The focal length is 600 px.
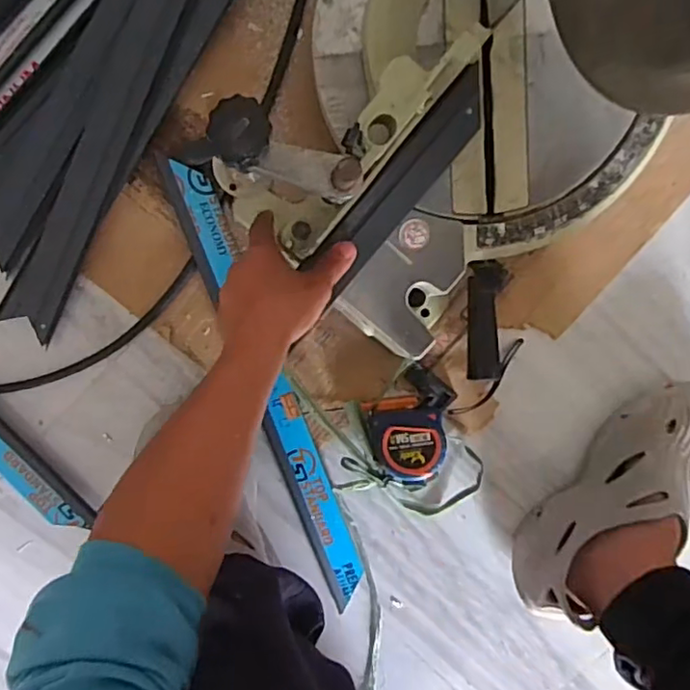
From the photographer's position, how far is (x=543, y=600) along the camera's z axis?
0.598 m

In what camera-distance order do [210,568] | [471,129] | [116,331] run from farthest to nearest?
1. [116,331]
2. [471,129]
3. [210,568]

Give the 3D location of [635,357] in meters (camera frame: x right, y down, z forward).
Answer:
(0.289, 0.016, 0.657)

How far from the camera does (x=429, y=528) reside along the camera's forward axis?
645 millimetres

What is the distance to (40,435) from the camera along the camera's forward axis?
575mm

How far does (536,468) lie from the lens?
25.88 inches

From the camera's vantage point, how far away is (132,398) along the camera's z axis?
579 millimetres

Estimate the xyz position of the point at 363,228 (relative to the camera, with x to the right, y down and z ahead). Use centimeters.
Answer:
(1.1, -9.4, 50.9)

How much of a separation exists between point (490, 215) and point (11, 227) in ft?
1.427

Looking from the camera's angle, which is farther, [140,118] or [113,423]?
[113,423]

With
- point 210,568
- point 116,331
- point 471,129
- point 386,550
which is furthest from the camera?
point 386,550

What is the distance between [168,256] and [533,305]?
1.191 ft

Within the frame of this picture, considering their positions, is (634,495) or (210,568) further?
(634,495)

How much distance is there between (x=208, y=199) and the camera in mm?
550

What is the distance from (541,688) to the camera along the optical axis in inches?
26.87

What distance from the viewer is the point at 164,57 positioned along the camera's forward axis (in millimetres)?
523

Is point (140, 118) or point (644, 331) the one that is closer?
point (140, 118)

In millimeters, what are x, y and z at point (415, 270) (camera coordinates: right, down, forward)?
(56, -62, 530)

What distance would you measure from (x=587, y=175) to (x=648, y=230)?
13.0cm

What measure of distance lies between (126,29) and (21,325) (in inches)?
11.31

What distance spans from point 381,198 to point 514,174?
116mm

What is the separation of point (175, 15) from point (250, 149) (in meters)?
0.250

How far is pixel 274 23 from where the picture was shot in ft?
1.856
